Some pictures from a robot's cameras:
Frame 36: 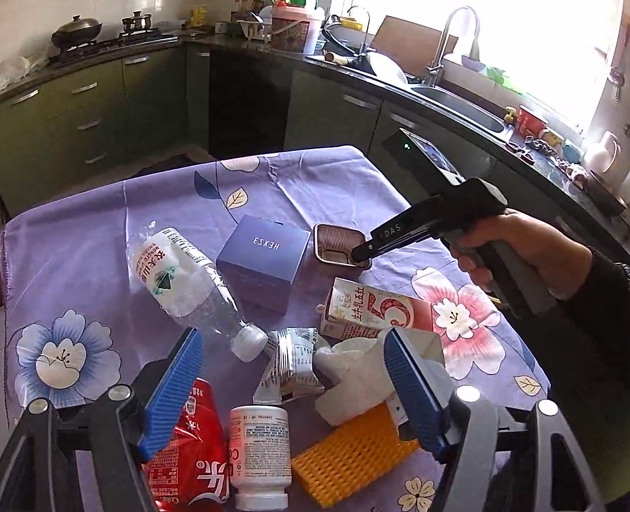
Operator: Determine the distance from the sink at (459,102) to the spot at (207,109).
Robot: About 1.272 m.
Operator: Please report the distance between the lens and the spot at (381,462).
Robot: About 0.187 m.
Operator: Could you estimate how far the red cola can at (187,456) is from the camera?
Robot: About 0.151 m.
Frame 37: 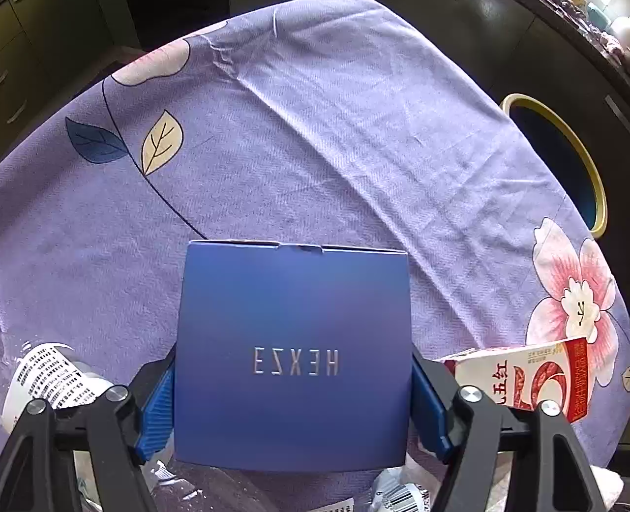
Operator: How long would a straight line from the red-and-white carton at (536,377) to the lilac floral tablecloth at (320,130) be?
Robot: About 0.192 m.
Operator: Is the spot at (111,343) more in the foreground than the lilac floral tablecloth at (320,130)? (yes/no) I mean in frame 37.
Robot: Yes.
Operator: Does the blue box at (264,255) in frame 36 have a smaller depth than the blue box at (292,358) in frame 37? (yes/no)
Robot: No.
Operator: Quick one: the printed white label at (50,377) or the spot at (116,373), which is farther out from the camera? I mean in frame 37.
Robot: The spot at (116,373).
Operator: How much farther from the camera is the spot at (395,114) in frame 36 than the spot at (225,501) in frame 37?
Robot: 0.746 m.
